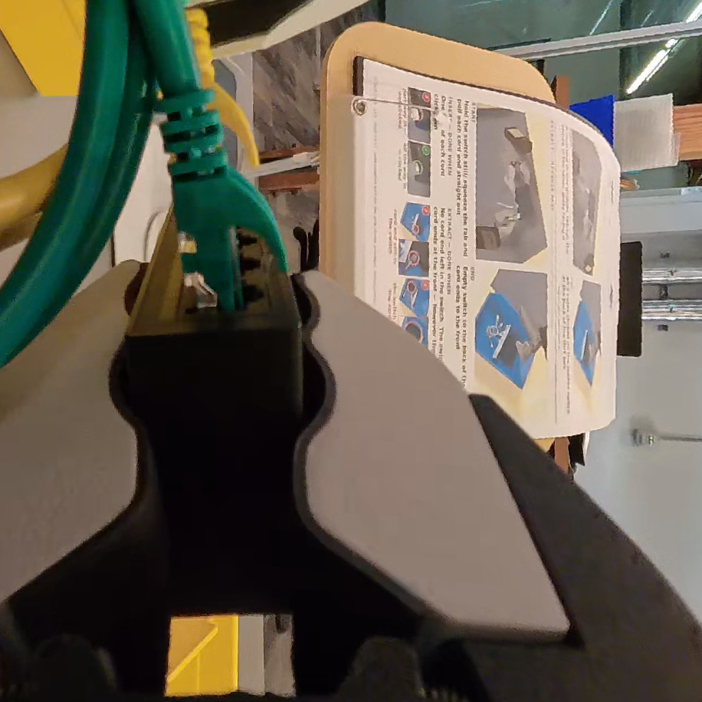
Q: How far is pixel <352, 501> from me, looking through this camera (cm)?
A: 7.7 centimeters
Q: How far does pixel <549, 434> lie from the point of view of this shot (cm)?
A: 56.9 centimeters
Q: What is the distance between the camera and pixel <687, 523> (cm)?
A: 474.6 centimeters
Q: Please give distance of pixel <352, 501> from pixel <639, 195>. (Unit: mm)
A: 4406 millimeters
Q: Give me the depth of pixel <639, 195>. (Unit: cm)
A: 406.2 centimeters
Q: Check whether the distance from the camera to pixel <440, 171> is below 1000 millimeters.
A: Yes
